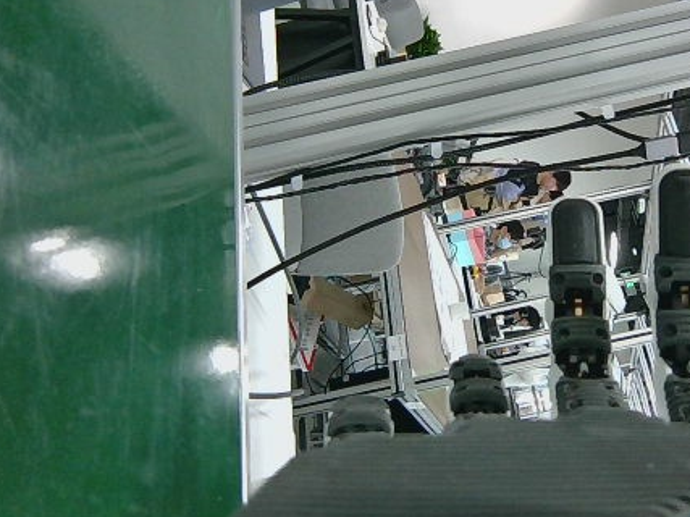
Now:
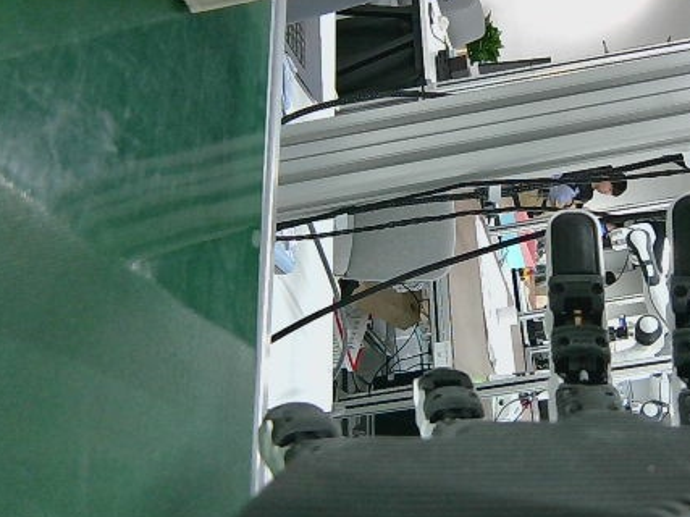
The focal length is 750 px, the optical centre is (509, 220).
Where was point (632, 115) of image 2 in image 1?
[554, 74]
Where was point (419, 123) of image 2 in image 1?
[363, 90]
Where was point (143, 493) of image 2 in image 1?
[158, 341]
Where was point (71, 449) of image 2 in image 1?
[108, 289]
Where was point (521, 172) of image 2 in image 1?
[457, 129]
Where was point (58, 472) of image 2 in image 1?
[101, 302]
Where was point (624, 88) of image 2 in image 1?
[545, 50]
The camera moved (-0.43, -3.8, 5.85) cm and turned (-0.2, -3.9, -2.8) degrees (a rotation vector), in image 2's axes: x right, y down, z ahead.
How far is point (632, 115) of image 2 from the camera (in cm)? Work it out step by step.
In image 1: (554, 74)
Lens distortion: small
Corrected for the turn = (554, 74) rotated by (0.2, 3.9, 2.8) degrees = (613, 74)
Shift in y = 74 - 115 = -41 px
Pixels from centre = 74 - 220 = -146 px
Depth = (focal length × move down - pixels from centre × move ahead) / shift = (750 × (-3.8) - (-146) × 5.85) / (-41) = (-2850 - (-854.1)) / (-41) = -1995.9 / (-41) = 48.7 cm
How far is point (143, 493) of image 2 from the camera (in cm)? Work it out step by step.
In image 1: (158, 341)
Lens distortion: small
Corrected for the turn = (158, 341) rotated by (0.2, 3.9, 2.8) degrees = (213, 319)
Shift in y = 319 - 493 = -174 px
Pixels from centre = 319 - 220 = 99 px
Depth = (focal length × move down - pixels from centre × move ahead) / shift = (750 × (-3.8) - 99 × 5.85) / (-174) = (-2850 - 579.15) / (-174) = -3429.15 / (-174) = 19.7 cm
